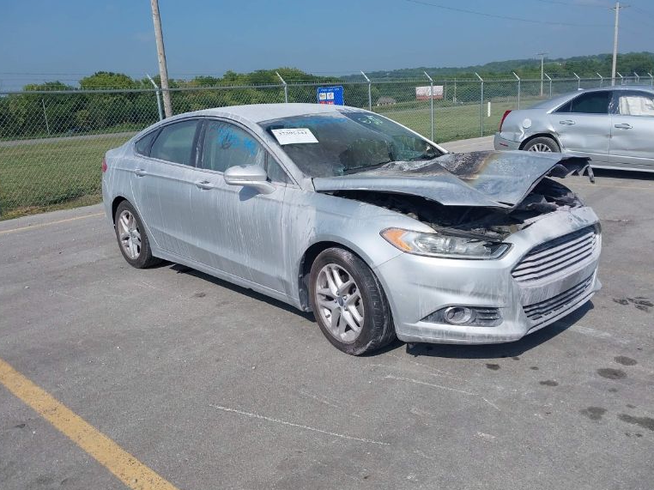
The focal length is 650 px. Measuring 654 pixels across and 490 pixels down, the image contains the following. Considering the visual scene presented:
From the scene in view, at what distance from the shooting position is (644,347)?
4223 millimetres

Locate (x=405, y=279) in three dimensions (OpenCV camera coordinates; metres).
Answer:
(0.46, 0.20, 3.82)

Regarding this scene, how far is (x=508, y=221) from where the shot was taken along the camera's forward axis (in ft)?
13.5

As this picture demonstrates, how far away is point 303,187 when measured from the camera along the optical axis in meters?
4.47

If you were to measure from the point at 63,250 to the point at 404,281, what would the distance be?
17.1 feet

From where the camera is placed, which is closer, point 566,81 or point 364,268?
point 364,268

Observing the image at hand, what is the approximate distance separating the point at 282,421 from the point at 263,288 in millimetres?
1491

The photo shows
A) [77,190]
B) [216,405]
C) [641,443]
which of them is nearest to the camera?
[641,443]

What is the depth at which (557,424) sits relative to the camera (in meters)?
3.34

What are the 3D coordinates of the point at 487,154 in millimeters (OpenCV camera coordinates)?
(1227, -694, 4995)

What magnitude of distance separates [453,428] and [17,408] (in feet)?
8.14

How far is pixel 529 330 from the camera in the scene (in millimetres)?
3893

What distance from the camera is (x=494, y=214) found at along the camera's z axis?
4.16 metres

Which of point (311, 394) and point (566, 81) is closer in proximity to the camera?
point (311, 394)

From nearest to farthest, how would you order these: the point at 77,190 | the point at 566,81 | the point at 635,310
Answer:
the point at 635,310 < the point at 77,190 < the point at 566,81

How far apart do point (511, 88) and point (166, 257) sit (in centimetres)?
2195

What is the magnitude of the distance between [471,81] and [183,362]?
52.3 ft

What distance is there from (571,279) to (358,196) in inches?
57.2

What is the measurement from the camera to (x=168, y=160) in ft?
18.9

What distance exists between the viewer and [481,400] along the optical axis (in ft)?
11.9

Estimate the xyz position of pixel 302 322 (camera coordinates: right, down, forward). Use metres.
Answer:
(-0.18, 0.58, 4.88)

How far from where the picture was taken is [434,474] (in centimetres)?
298

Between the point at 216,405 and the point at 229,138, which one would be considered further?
the point at 229,138
